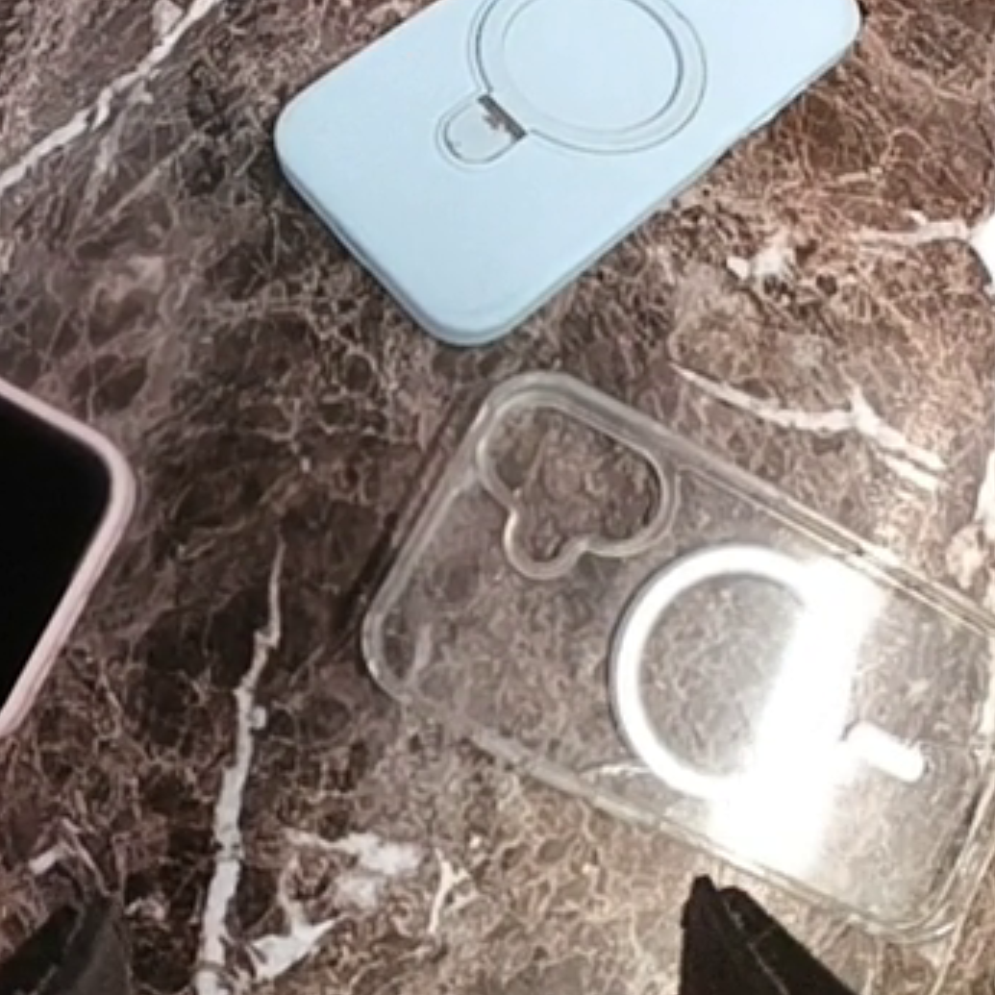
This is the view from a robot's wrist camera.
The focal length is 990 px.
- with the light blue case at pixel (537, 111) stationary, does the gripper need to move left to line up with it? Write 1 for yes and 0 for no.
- 0
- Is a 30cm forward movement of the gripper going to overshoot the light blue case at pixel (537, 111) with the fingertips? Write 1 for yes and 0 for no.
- 1
